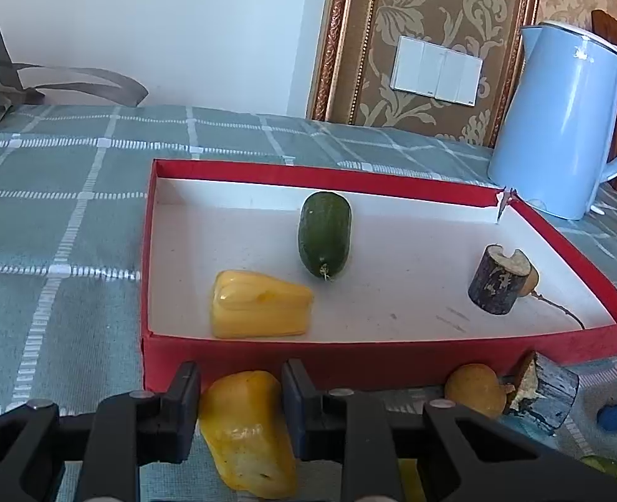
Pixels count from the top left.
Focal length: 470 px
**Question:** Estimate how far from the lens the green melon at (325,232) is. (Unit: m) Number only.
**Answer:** 0.273

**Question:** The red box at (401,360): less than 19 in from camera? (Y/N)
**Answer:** Y

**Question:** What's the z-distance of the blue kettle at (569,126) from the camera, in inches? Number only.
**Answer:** 19.5

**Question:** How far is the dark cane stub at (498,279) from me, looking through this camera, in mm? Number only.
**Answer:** 283

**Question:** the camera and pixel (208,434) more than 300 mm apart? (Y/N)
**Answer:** N

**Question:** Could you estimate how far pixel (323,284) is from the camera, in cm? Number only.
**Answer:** 27.8

